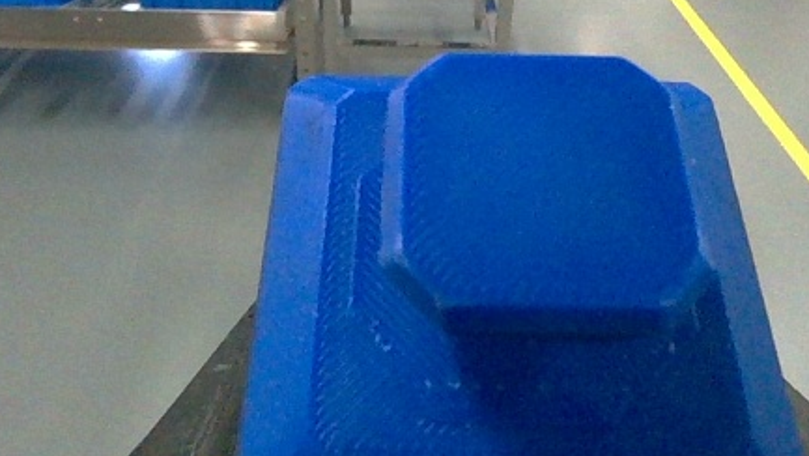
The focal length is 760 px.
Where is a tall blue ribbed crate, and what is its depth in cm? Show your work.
Position in the image: (516, 363)
Edges: (258, 309), (763, 309)
Size in the image = 763 - 258 = 505 px
Real size ~ 4.5 cm
Depth = focal length * real size / size in the image = 760 * 4.5 / 505 = 6.8 cm
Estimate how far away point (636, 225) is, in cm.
5.9
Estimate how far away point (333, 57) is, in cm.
211.5
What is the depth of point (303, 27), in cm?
197.5
